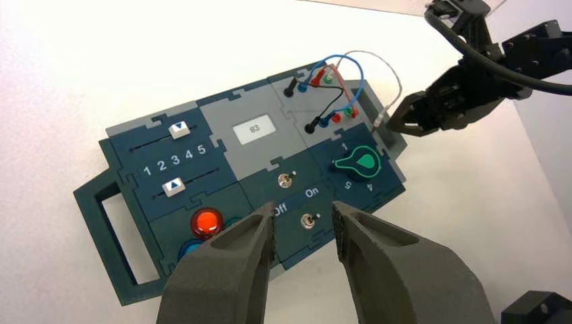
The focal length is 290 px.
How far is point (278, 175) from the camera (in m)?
0.345
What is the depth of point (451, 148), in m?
0.569
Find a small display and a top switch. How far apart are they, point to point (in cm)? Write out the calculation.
Small display: pixel (253, 129), depth ~ 35.6 cm
Top switch: pixel (179, 129), depth ~ 31.1 cm
Difference in the image plane ~ 7.4 cm
Depth difference = 35.6 - 31.1 = 4.5 cm
Distance = sqrt(difference in the image plane**2 + depth difference**2) = sqrt(7.4**2 + 4.5**2) = 8.7 cm
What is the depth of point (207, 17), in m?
0.490
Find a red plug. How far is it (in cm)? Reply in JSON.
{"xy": [314, 82], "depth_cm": 40.0}
